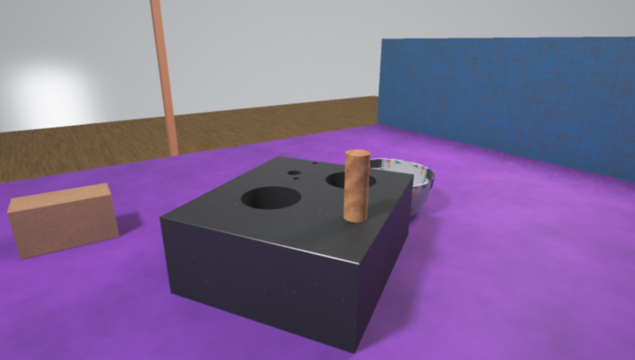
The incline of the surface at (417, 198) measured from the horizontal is 77 degrees.
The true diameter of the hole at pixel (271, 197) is 5.4 cm.
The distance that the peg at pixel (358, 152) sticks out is 5.3 cm.
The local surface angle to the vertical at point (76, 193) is 90 degrees.
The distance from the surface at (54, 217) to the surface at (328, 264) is 29.9 cm.
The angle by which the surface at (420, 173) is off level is 82 degrees.
